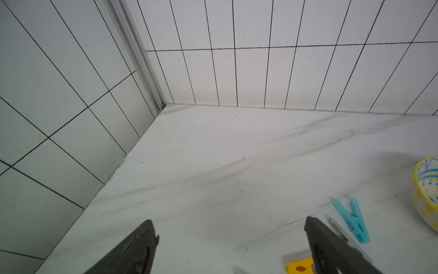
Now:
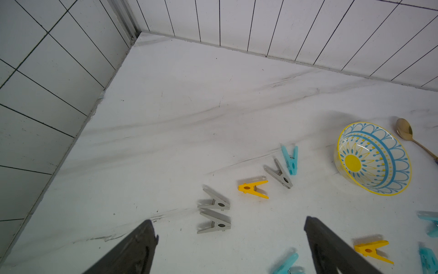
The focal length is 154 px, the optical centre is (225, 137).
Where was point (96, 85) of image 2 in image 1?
[119, 152]
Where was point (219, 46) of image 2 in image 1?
[236, 106]
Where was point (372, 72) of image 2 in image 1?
[405, 109]
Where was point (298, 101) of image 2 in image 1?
[334, 145]
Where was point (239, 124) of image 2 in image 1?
[270, 176]
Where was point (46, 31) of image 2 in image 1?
[87, 106]
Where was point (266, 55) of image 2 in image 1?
[284, 108]
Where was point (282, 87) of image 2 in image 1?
[310, 134]
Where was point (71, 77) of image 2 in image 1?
[98, 144]
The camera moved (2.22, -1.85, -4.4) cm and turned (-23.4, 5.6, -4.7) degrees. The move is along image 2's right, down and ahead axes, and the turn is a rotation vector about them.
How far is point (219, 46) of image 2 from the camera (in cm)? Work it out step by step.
In image 1: (236, 106)
Lens distortion: small, but non-square pixels can throw off triangulation
Depth ≈ 43.3 cm
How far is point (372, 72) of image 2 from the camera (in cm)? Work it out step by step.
In image 1: (405, 109)
Lens distortion: small
Without the rotation = (405, 109) rotated by (23.4, -5.6, 4.7) degrees = (399, 58)
Parallax in x = 399 - 372 = 27 px
Pixels from centre = 399 - 225 = 174 px
Depth = (focal length · move right - pixels from centre · move ahead) / parallax = (154 · 2.22 - 174 · (-4.4)) / 27 = (341.88 - (-765.6)) / 27 = 1107.48 / 27 = 41.0 cm
